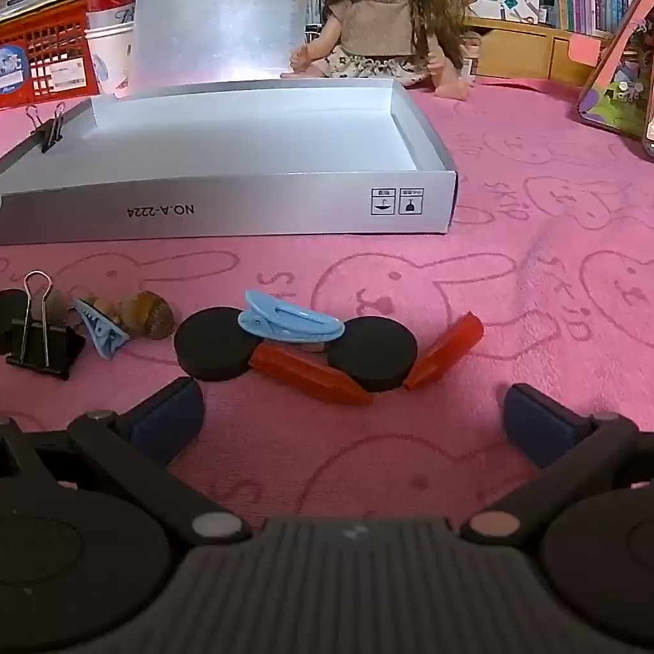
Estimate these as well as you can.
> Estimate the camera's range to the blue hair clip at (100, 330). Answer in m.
Roughly 0.165 meters from the viewpoint.
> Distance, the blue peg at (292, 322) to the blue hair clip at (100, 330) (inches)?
My estimate is 3.0 inches.
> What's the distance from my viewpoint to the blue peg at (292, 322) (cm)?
17.0 centimeters or so.
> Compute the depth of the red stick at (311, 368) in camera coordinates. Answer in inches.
The red stick at (311, 368) sits about 6.3 inches away.
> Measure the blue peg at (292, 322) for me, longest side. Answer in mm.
35 millimeters.
